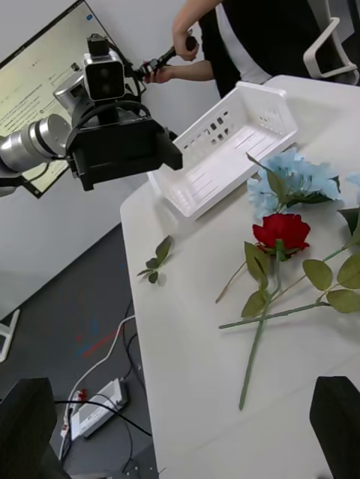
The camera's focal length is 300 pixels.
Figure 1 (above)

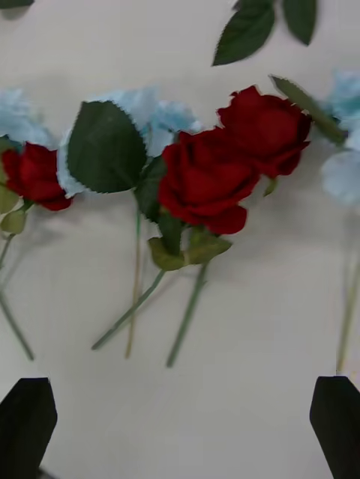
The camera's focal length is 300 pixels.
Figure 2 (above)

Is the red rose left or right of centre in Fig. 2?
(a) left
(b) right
(a) left
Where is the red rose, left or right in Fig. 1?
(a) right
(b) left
(a) right
